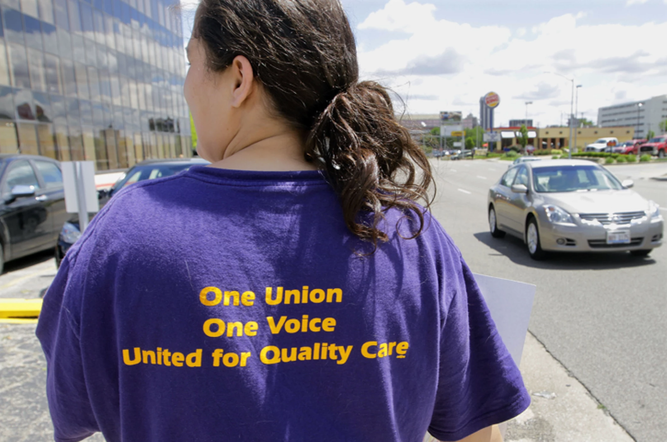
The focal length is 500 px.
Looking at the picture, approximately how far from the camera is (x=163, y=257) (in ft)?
2.87

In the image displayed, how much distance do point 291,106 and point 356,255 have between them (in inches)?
13.0

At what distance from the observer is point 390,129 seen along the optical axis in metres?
1.09

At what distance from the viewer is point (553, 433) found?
323cm

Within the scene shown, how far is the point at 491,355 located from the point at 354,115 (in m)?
0.62

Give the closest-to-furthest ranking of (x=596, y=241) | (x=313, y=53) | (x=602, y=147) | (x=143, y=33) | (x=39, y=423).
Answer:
(x=313, y=53), (x=39, y=423), (x=596, y=241), (x=143, y=33), (x=602, y=147)

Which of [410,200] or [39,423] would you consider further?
[39,423]

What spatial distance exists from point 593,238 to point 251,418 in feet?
25.1

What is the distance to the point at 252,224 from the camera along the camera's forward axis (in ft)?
2.97

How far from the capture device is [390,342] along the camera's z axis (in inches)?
38.2

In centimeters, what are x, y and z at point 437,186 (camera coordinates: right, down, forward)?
(27, -9, 129)

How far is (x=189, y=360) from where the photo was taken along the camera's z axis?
0.88 metres

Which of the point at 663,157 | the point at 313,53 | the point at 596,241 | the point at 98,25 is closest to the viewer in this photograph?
the point at 313,53

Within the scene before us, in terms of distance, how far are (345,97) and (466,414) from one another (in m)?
0.77

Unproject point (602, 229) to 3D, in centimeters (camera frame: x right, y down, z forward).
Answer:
(395, 13, 742)

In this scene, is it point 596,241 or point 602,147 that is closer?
point 596,241

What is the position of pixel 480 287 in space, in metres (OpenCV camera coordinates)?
(0.50, 0.23, 1.71)

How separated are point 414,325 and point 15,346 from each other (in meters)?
4.69

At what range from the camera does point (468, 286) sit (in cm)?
113

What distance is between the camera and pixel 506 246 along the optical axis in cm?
930

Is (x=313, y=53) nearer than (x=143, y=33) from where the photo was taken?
Yes

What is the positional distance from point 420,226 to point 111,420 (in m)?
0.72

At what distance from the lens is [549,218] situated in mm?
7770
